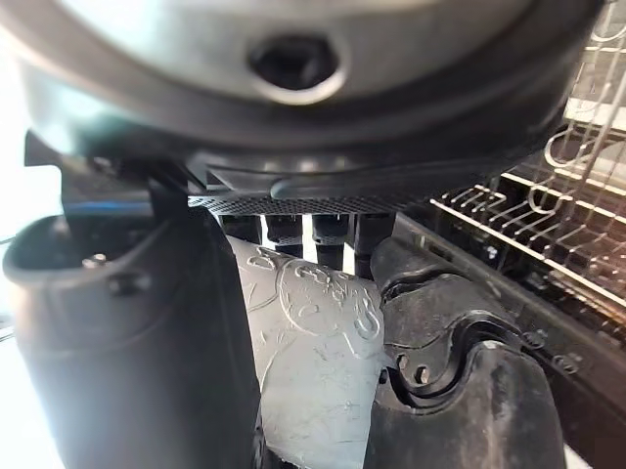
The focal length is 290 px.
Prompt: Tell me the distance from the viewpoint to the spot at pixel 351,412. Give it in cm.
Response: 8.1 cm

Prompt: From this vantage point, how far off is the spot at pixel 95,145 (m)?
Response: 0.050 m

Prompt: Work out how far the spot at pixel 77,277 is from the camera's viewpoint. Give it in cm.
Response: 4.7 cm

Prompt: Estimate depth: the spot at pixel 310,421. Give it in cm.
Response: 7.8 cm

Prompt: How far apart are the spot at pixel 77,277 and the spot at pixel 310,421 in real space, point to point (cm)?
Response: 6.3 cm

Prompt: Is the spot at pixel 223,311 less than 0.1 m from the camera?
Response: yes

